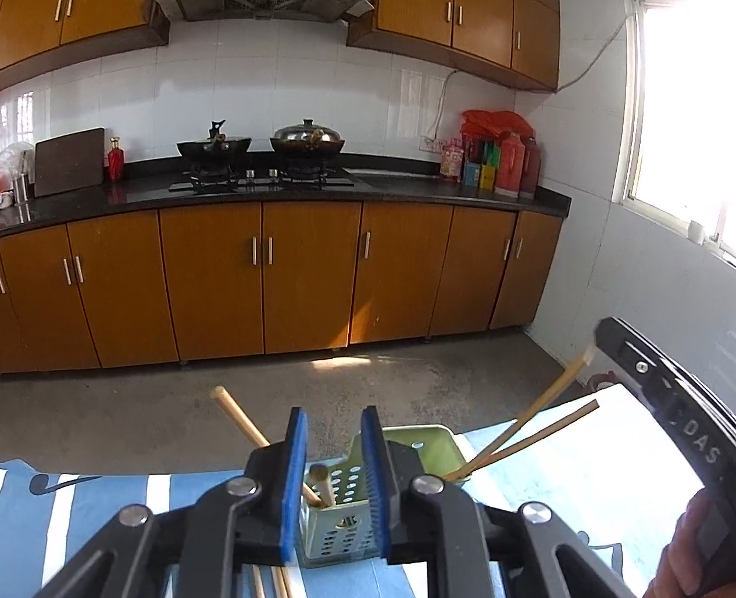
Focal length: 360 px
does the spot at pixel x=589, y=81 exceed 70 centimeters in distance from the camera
yes

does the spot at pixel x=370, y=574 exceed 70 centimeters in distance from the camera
no

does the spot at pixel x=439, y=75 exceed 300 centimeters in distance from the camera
no

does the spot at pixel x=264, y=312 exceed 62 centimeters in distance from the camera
yes

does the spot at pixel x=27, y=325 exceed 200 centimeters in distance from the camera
no

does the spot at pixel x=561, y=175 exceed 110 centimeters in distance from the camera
yes

